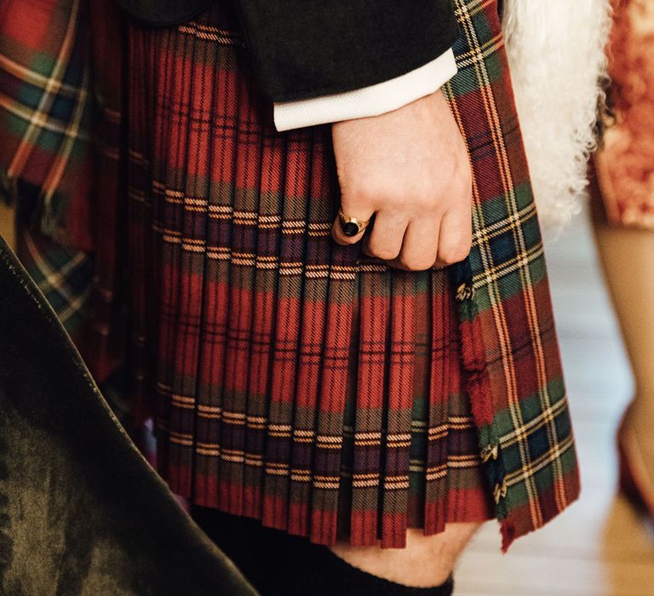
In this picture, how far from the camera is the white shirt cuff at <367, 96>? 78.9 centimetres
Next, the distance between the spot at pixel <283, 304> and the white shirt cuff at <367, 96>. 15.8 centimetres
distance camera the spot at pixel <275, 210> 86.3 centimetres
For this image, is the spot at pixel <391, 45> less than 40 centimetres away from the camera? Return a boolean. false
